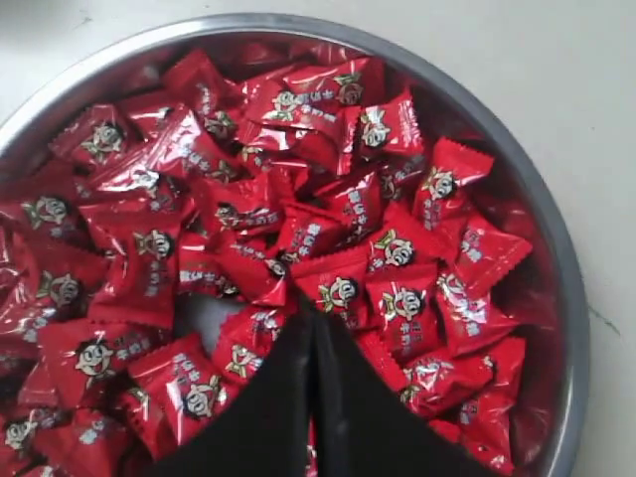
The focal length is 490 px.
- what depth is the steel bowl at [572, 297] at
Measure in metres.
- Around 0.169 metres
- what depth is the point at [373, 66] at
Measure in metres.
- Around 0.189 metres
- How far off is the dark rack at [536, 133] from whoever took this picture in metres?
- No dark rack in view
